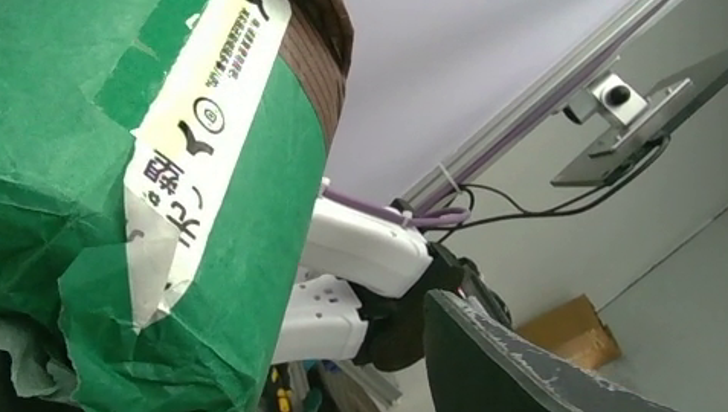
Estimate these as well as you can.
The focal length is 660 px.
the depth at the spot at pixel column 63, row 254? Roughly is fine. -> 9 centimeters
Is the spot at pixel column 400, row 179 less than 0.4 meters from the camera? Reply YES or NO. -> NO
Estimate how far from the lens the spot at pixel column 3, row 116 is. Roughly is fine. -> 9 centimeters
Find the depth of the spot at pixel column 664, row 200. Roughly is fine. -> 250 centimeters
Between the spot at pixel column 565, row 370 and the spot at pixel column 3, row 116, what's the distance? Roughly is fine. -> 9 centimeters
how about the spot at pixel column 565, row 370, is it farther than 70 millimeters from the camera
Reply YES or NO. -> YES
